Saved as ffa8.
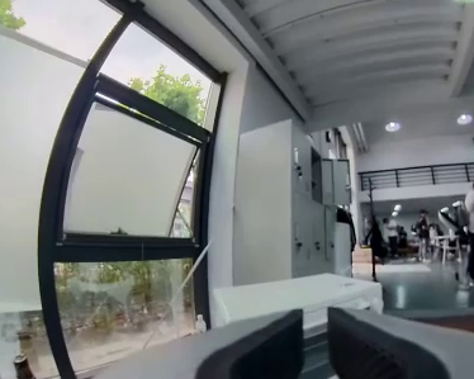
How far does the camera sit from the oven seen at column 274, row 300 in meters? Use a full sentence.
Looking through the camera, the oven seen at column 274, row 300 is about 0.38 metres away.
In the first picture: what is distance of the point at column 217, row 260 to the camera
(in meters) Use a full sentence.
The scene depth at the point at column 217, row 260 is 1.25 metres.
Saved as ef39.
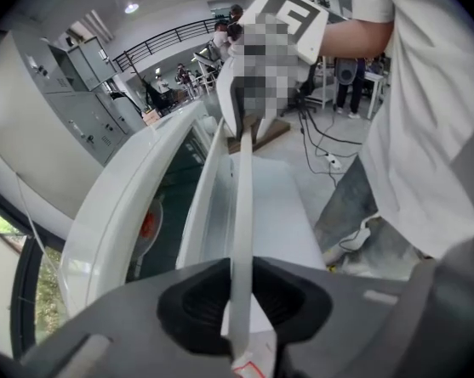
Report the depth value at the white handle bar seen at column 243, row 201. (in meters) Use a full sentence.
Seen from the camera, the white handle bar seen at column 243, row 201 lies at a depth of 0.12 metres.
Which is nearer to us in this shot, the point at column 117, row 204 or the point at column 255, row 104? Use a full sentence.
Comparing how far the point at column 117, row 204 and the point at column 255, row 104 are from the camera, the nearer is the point at column 117, row 204.
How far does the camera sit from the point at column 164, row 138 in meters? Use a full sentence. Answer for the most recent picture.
The distance from the camera to the point at column 164, row 138 is 0.16 metres.
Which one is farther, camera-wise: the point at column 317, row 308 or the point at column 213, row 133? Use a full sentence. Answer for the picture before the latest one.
Ranking the point at column 317, row 308 and the point at column 213, row 133 by depth, the farther comes out as the point at column 213, row 133.
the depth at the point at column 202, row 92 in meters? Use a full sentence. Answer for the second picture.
Relative to the camera, the point at column 202, row 92 sits at a depth of 4.42 metres.
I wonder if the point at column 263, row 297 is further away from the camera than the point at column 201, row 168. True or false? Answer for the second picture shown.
false
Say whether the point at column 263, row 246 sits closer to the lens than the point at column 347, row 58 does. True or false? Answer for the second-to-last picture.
true
